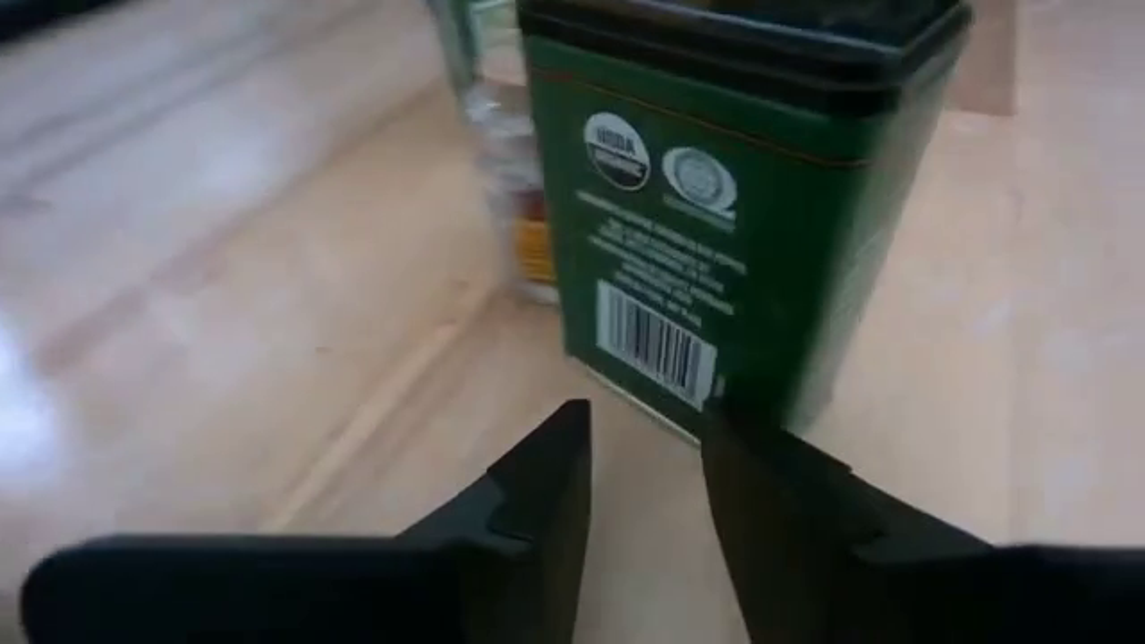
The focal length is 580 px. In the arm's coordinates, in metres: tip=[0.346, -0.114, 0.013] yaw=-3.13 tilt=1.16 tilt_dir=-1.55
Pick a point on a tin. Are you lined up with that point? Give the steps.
Tin: pixel (734, 197)
Going straight down, the gripper lands at: (629, 468)
Error right in the image ≈ 0.012 m
Error up in the image ≈ -0.002 m
Image right, in the arm's axes = (cos(yaw), sin(yaw)) = (cos(-3.13), sin(-3.13)) = (-1.000, -0.012)
Image up, in the arm's axes = (-sin(yaw), cos(yaw)) = (0.012, -1.000)
Move = error right · image right + error up · image up = 0.012 · (-1.000, -0.012) + (-0.002) · (0.012, -1.000) = (-0.012, 0.002) m
New position = tip + move = (0.346, -0.114) + (-0.012, 0.002) = (0.334, -0.112) m
Length of the move = √((-0.012)² + 0.002²) = 0.012 m
Lined up (within 0.02 m)? 0.012 < 0.02, so yes
